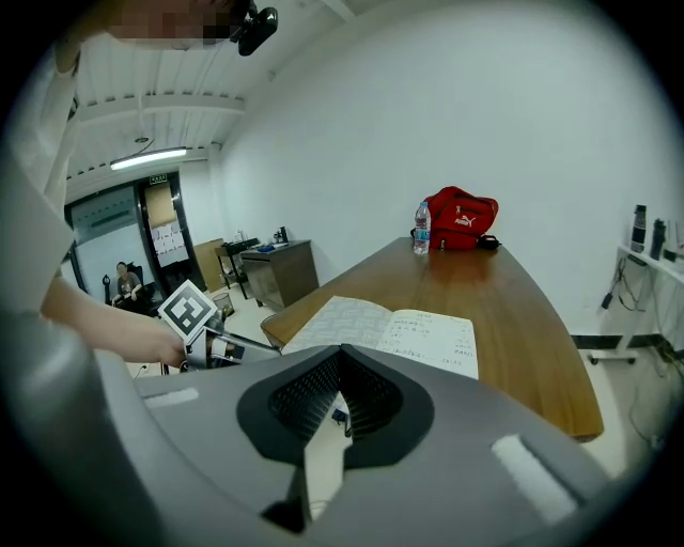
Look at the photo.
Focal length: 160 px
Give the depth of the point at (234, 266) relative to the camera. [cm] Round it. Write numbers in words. two hundred seven centimetres
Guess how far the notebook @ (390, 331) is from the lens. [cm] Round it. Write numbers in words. twenty-six centimetres
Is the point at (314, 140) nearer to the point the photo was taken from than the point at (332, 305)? no
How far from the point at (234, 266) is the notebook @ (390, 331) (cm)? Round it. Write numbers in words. two hundred forty-three centimetres
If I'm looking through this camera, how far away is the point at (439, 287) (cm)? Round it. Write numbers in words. thirty-seven centimetres
